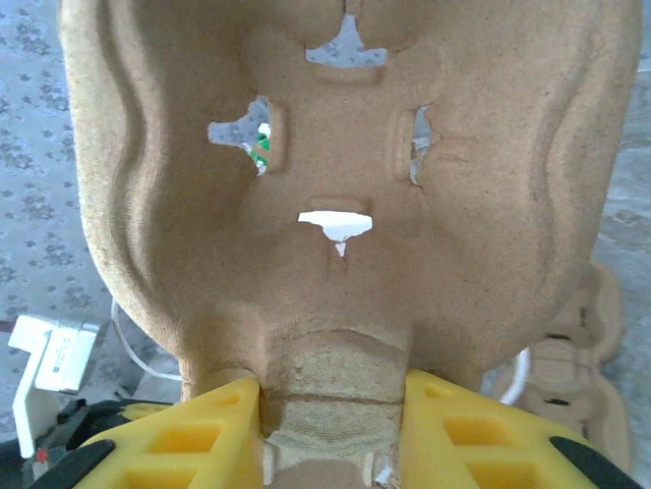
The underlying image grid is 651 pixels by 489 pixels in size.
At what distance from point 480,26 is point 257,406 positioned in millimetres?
90

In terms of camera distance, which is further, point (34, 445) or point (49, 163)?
point (49, 163)

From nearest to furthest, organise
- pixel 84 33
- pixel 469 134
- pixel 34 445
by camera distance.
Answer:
pixel 84 33, pixel 469 134, pixel 34 445

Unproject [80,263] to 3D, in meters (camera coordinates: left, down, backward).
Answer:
(0.452, 0.034, -0.723)

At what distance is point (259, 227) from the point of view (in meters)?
0.107

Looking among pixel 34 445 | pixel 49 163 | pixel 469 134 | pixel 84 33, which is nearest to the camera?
pixel 84 33

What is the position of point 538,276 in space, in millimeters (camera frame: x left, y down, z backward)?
(-44, 7, -83)

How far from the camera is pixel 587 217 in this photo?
0.078 metres

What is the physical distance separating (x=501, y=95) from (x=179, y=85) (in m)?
0.066

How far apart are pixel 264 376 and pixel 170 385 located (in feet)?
2.427

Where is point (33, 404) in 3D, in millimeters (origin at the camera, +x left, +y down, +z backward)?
(168, 91, -225)

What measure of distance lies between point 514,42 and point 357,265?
58mm

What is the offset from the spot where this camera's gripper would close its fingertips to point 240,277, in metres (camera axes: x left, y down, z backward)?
(0.022, -0.028, -0.002)

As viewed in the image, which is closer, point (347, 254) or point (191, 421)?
point (191, 421)

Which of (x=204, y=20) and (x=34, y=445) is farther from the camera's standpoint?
(x=34, y=445)

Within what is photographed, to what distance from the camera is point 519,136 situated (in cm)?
8.0

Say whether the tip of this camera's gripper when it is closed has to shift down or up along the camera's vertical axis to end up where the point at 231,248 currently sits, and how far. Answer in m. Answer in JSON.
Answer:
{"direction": "up", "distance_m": 0.035}

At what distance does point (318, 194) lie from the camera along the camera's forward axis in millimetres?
111

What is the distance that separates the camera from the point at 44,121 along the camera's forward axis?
25.56 inches

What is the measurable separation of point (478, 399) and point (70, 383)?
0.241 meters

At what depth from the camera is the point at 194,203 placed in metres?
0.089

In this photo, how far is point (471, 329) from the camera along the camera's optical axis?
3.55 inches

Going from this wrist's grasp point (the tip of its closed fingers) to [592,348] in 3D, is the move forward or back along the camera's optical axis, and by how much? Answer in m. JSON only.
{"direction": "forward", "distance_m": 0.253}

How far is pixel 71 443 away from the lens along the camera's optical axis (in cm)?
21.9

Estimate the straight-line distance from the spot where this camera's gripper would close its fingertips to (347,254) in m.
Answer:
0.034

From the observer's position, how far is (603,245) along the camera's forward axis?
0.442 metres

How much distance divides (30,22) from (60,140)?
0.581ft
